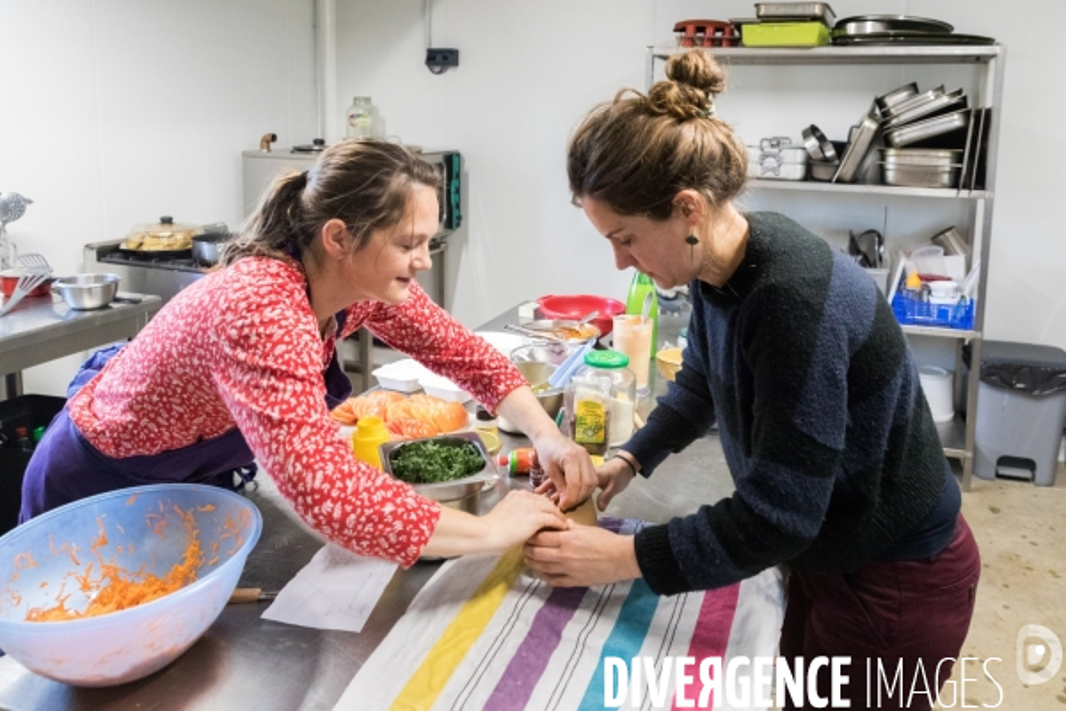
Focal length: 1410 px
Now determine: the red plastic container located at [583, 310] or the metal tray with greens located at [436, 459], which is farther from the camera? the red plastic container
So how far away from us is point [859, 450] in this picture? around 2.1 m
Compute the norm of the vector from the bottle of oil located at [638, 301] to the metal tray with greens located at [436, 459]. around 1.0 m
Which is the more distant of the bottle of oil located at [638, 301] and the glass jar with lid located at [601, 402]? the bottle of oil
